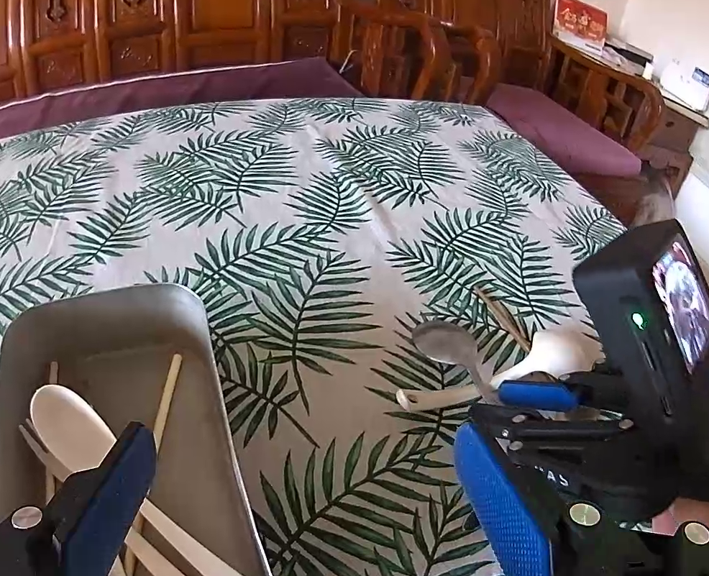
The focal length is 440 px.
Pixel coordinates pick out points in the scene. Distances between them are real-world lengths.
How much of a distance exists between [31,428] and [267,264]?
0.694ft

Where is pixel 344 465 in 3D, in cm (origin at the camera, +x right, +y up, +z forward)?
(-0.4, -9.8, 23.2)

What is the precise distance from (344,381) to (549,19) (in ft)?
5.438

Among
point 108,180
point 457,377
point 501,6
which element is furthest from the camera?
point 501,6

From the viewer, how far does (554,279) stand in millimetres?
391

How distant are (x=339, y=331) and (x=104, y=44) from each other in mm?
1127

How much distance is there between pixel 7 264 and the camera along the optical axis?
29.6cm

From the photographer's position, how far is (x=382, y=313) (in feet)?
1.057

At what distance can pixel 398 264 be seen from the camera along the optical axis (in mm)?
365

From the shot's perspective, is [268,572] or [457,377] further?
[457,377]

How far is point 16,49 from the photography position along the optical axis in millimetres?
807

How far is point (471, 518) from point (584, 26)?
1.823 meters

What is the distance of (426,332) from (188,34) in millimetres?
1107

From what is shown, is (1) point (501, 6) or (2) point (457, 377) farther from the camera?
(1) point (501, 6)

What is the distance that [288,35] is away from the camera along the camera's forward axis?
1098 mm

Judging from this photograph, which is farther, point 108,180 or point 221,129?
point 221,129

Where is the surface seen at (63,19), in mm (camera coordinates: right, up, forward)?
(-748, 740, 830)

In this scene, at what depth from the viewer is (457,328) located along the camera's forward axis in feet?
1.047

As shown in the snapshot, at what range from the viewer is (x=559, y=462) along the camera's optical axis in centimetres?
17.0

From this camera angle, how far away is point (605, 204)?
3.556 ft

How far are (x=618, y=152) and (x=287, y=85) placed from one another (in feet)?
2.955

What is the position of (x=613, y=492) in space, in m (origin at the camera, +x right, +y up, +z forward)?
(0.102, -0.076, 0.136)

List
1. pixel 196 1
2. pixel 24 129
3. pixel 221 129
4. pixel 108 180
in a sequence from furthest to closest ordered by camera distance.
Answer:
pixel 196 1 > pixel 24 129 > pixel 221 129 > pixel 108 180
